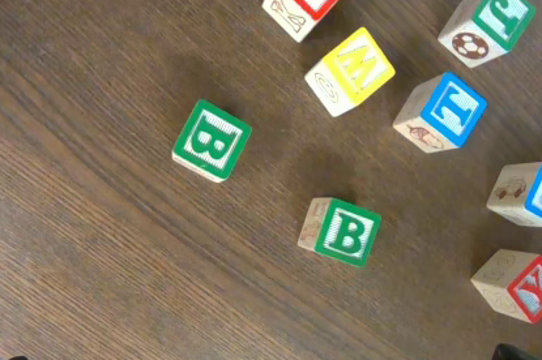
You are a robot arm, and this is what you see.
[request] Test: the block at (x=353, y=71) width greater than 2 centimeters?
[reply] yes
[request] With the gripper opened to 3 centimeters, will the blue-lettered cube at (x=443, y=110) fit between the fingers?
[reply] no
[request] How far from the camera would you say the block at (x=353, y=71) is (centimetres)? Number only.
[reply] 21.6
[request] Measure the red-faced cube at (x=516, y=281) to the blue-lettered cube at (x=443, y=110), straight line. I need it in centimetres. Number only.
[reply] 10.7
